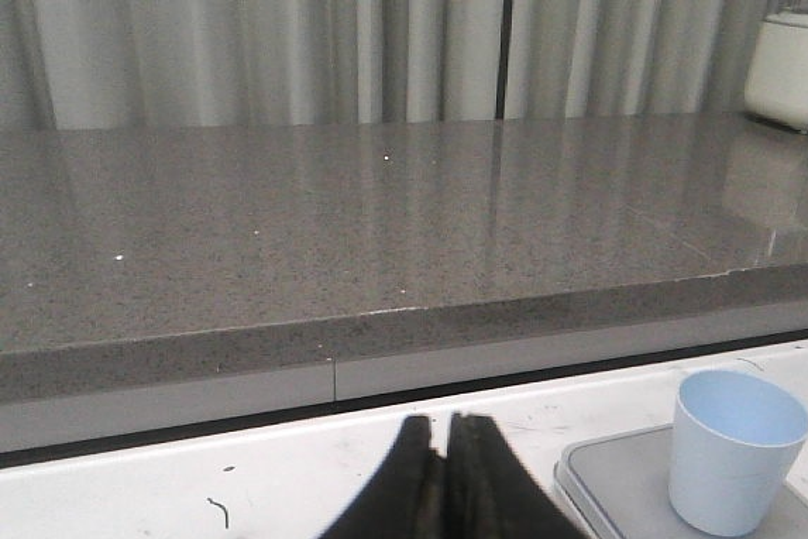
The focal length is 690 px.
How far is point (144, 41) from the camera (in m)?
1.04
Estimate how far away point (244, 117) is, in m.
1.12
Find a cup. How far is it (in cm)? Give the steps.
Position in the image: (763, 422)
Opposite edges: (688, 520), (759, 378)
Apparent size = sqrt((759 - 688)^2 + (520 - 378)^2) = 159 px
Actual size ≈ 10.1 cm
Distance = focal length * actual size / apparent size = 690 * 10.1 / 159 = 43.8 cm
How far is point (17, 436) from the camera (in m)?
0.52
